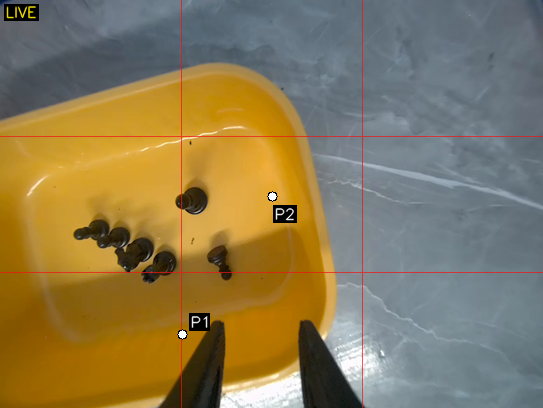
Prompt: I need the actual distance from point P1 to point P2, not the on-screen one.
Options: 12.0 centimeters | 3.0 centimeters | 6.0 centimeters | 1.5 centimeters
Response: 12.0 centimeters

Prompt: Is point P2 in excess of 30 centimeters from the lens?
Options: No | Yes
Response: No

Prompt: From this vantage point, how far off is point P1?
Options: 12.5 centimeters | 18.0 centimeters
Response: 18.0 centimeters

